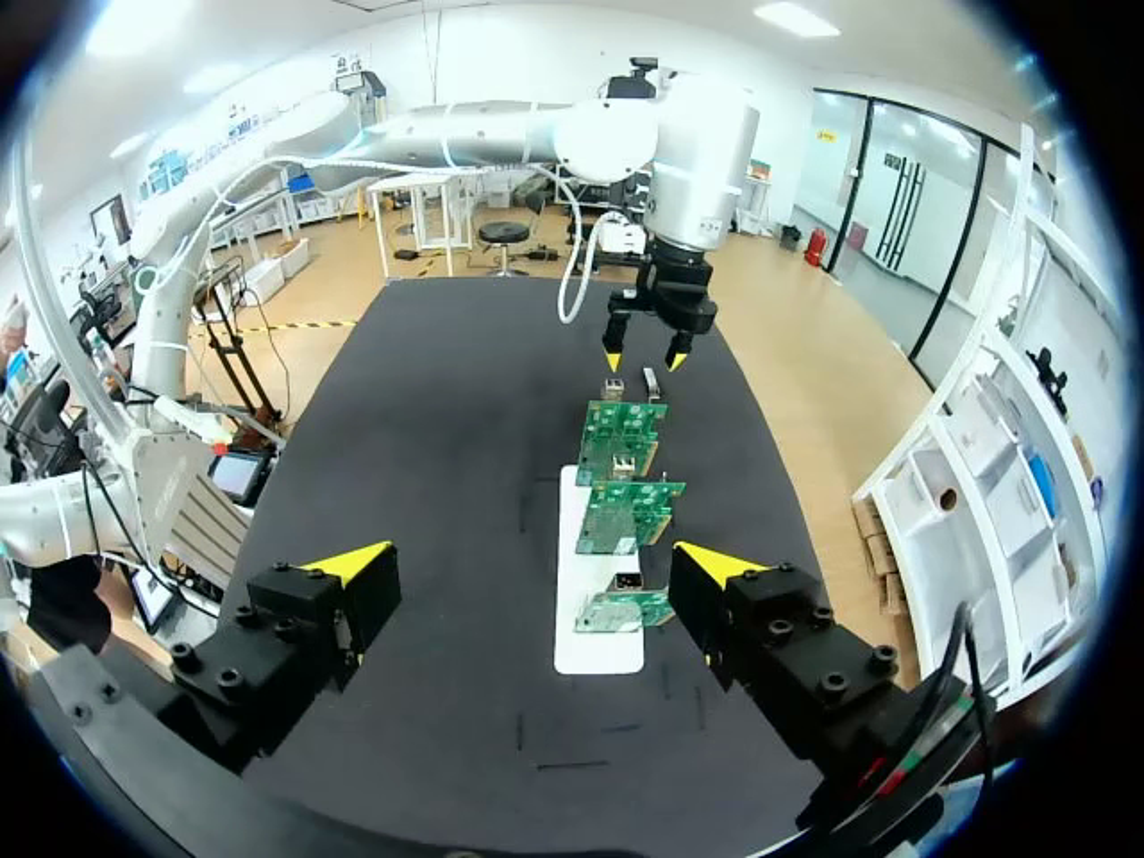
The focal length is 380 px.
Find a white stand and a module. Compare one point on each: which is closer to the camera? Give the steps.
White stand: pixel (581, 653), depth ≈ 28.5 cm
Module: pixel (621, 429), depth ≈ 31.7 cm
Compare the depths: 28.5 < 31.7
Answer: white stand
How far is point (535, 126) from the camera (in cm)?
29.8
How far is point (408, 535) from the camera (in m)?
0.360
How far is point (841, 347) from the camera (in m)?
2.069
